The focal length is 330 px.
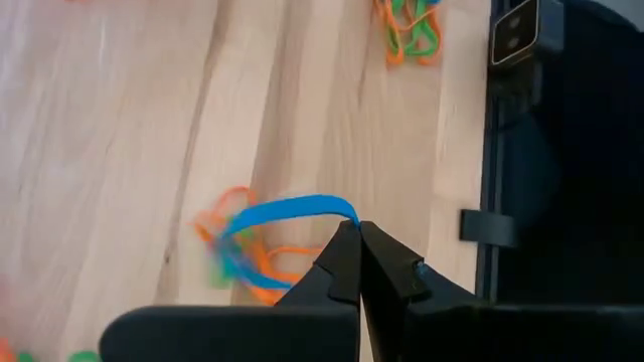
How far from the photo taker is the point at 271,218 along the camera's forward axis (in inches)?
8.91

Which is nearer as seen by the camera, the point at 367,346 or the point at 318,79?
the point at 367,346

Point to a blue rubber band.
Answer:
(287, 210)

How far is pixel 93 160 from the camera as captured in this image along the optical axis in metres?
0.209

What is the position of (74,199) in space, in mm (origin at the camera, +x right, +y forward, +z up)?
(-158, 204, -10)

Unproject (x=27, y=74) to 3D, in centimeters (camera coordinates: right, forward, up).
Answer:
(-19.1, 20.8, 7.1)

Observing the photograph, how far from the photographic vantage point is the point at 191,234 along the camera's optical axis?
21.6 cm

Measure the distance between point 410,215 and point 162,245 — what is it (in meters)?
0.178

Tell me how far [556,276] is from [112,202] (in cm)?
35.3

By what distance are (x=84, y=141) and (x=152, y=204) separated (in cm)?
6.0

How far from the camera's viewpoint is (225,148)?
230 millimetres

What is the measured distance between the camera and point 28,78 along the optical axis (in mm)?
208

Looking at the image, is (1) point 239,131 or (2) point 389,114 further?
(2) point 389,114

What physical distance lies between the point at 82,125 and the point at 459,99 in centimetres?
28.6

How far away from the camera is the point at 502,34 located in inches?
10.82

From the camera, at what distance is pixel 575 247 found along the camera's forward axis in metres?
0.290

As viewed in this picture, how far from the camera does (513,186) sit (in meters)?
0.281

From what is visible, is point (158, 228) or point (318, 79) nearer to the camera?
point (158, 228)
